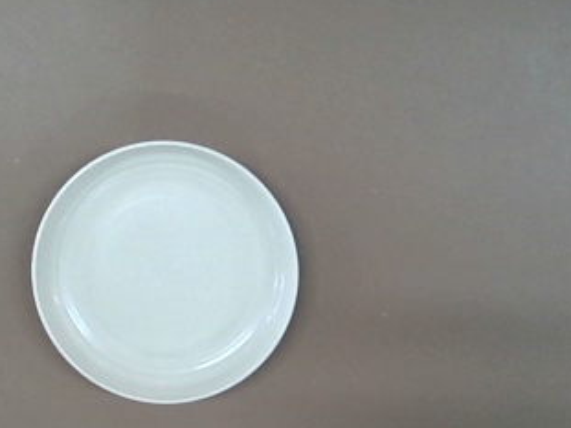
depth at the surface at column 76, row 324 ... 20.9 in
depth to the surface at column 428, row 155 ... 21.9 in
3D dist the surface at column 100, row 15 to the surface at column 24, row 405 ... 12.1 in
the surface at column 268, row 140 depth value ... 21.4 in
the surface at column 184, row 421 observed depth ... 21.9 in
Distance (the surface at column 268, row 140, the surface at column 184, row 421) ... 9.1 in
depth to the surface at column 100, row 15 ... 20.6 in
